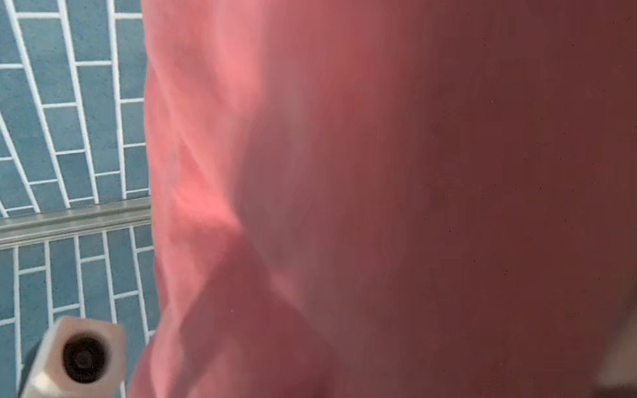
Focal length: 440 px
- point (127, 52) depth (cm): 45.3
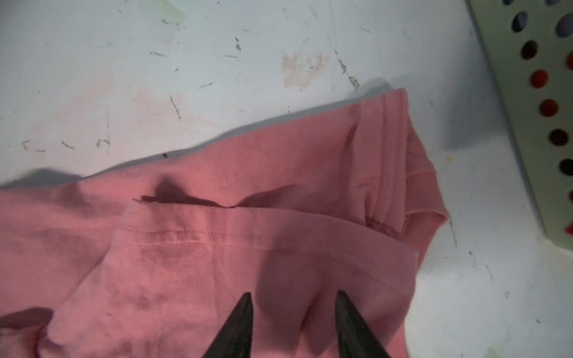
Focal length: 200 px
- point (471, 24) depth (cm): 13.2
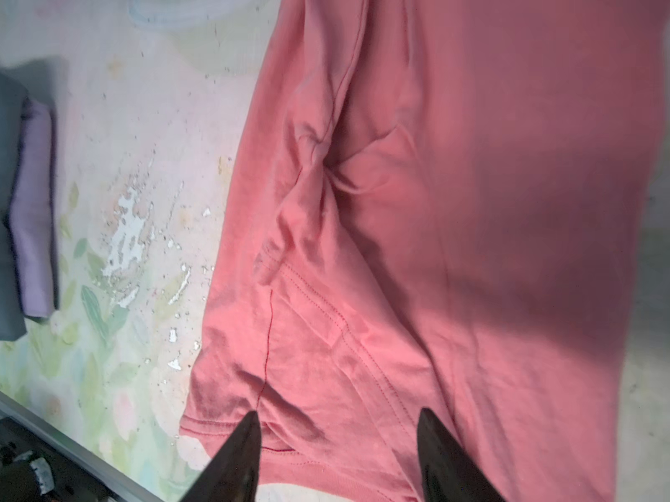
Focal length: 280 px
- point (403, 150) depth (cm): 18.4
